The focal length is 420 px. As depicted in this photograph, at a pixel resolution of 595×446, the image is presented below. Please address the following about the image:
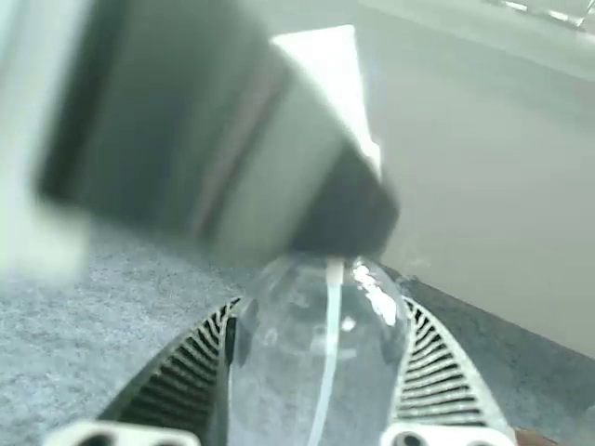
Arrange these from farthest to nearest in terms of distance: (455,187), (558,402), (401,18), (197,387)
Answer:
1. (455,187)
2. (401,18)
3. (558,402)
4. (197,387)

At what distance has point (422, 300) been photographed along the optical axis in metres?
0.446

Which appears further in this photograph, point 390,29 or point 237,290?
point 390,29

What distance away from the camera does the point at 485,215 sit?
0.436m

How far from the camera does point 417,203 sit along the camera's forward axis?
0.457 metres

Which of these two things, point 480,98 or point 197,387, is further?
point 480,98

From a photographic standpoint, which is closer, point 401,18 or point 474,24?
point 474,24

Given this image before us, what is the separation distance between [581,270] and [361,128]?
26.6 centimetres

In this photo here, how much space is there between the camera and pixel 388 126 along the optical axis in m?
0.443

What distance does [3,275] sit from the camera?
0.996 ft

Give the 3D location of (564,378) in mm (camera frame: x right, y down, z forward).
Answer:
(243, 147, 398)

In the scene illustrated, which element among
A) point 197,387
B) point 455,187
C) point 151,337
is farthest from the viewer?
point 455,187

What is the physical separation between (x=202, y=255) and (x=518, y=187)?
1.043 feet

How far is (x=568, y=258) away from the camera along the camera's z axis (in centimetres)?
42.2

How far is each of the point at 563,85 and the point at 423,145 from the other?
0.430 feet

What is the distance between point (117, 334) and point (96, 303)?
0.036 metres

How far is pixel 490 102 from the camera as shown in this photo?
1.318ft

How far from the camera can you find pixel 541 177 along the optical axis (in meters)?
0.407

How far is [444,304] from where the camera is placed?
45.4 cm

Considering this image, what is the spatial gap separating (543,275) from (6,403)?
0.460 m

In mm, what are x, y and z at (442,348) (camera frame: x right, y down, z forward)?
(33, 30, 102)

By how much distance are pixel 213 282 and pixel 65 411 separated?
15.6 cm

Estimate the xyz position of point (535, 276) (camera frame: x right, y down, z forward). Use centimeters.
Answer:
(23.6, 5.5, 43.9)
